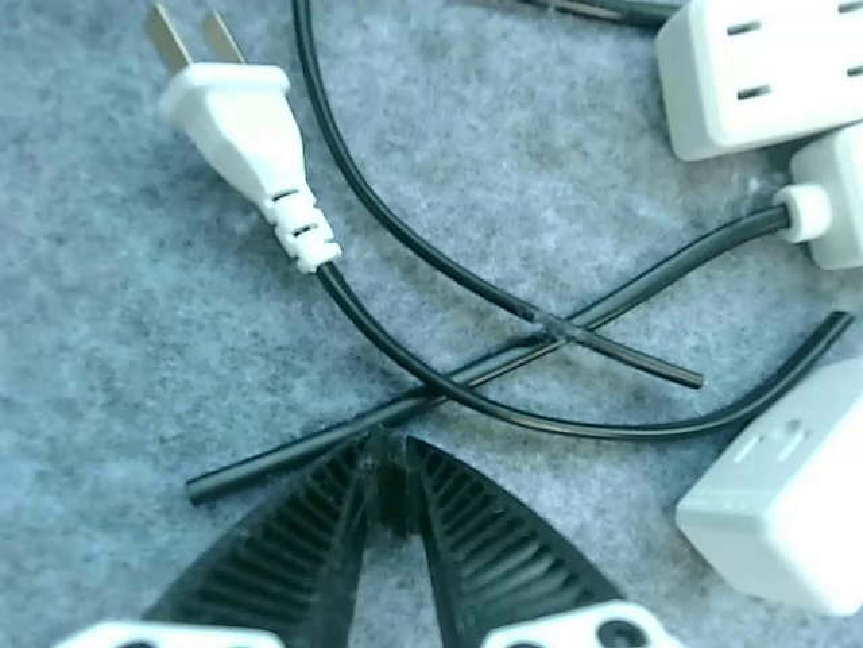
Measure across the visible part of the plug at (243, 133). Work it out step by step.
Real span ≈ 1.9 cm
Endpoints: (209, 164), (285, 97)
Apparent span = sqrt((285 - 209)^2 + (164 - 97)^2) = 101 px
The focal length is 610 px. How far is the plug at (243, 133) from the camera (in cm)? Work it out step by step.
Depth = focal length * real span / apparent span = 610 * 1.9 / 101 = 11.5 cm
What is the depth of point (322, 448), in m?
0.116
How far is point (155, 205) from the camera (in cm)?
11.9
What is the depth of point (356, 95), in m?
0.126
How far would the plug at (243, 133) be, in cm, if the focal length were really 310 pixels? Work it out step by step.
Depth = focal length * real span / apparent span = 310 * 1.9 / 101 = 5.8 cm
